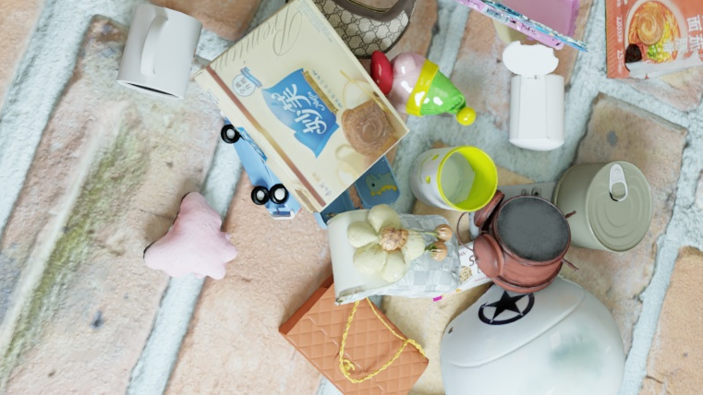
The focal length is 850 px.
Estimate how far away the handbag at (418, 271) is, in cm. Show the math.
Edge pixels: (330, 254), (458, 255)
True span ≈ 15.7 cm
Span in pixels = √((458 - 330)² + (255 - 254)²) = 128 px
Distance from the camera = focal length · true span / span in pixels = 850 · 15.7 / 128 = 104.3 cm
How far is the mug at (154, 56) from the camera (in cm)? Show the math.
Edge pixels: (168, 8), (147, 91)
True span ≈ 9.6 cm
Span in pixels = √((168 - 147)² + (91 - 8)²) = 86 px
Distance from the camera = focal length · true span / span in pixels = 850 · 9.6 / 86 = 94.9 cm
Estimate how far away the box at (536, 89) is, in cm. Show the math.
Edge pixels: (531, 44), (540, 150)
True span ≈ 14.3 cm
Span in pixels = √((540 - 531)² + (150 - 44)²) = 106 px
Distance from the camera = focal length · true span / span in pixels = 850 · 14.3 / 106 = 114.7 cm
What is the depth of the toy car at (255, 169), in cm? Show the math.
Edge pixels: (222, 126), (289, 219)
True span ≈ 13.8 cm
Span in pixels = √((289 - 222)² + (219 - 126)²) = 115 px
Distance from the camera = focal length · true span / span in pixels = 850 · 13.8 / 115 = 102.0 cm
